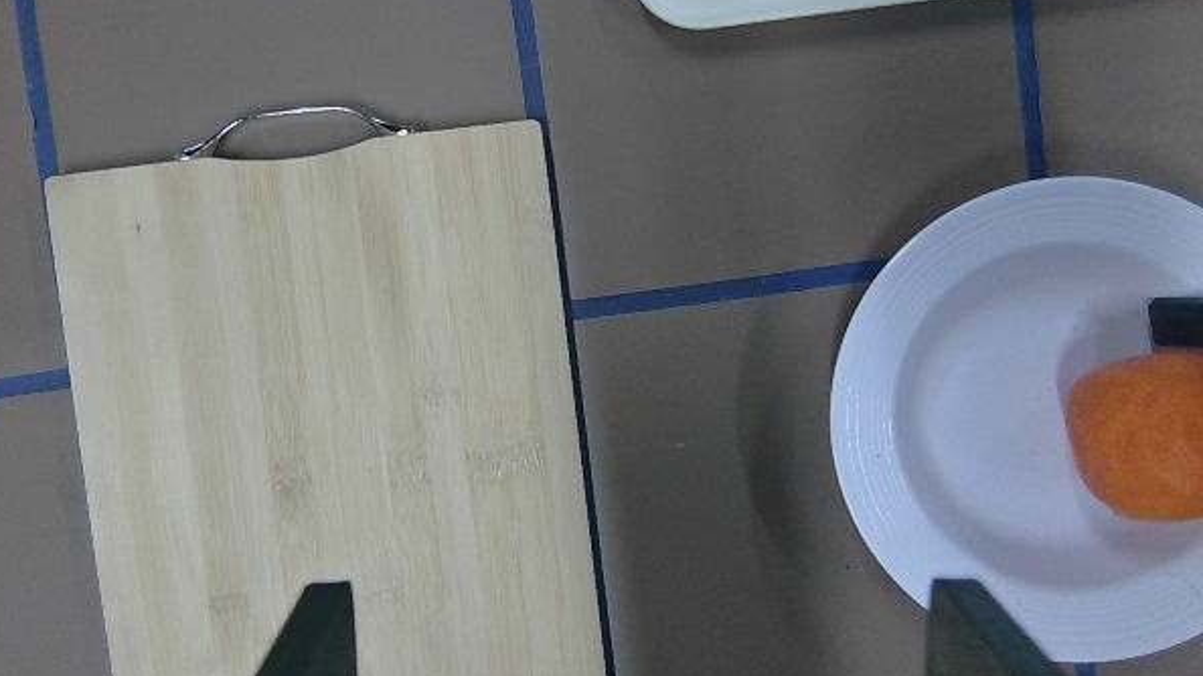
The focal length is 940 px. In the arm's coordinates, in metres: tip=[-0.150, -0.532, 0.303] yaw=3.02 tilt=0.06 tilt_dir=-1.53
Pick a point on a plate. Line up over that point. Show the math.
Plate: pixel (1025, 290)
Going straight down, the gripper lands at: (592, 357)
Offset right in the picture ≈ 0.205 m
Offset up in the picture ≈ 0.033 m
Picture right, in the arm's axes = (cos(yaw), sin(yaw)) = (cos(3.02), sin(3.02)) = (-0.993, 0.121)
Picture up, in the arm's axes = (-sin(yaw), cos(yaw)) = (-0.121, -0.993)
Move = offset right × picture right + offset up × picture up = 0.205 × (-0.993, 0.121) + 0.033 × (-0.121, -0.993) = (-0.208, -0.008) m
New position = tip + move = (-0.150, -0.532) + (-0.208, -0.008) = (-0.358, -0.540) m
Length of the move = √((-0.208)² + (-0.008)²) = 0.208 m
Lined up before moving (within 0.02 m)? 0.208 ≥ 0.02, so no
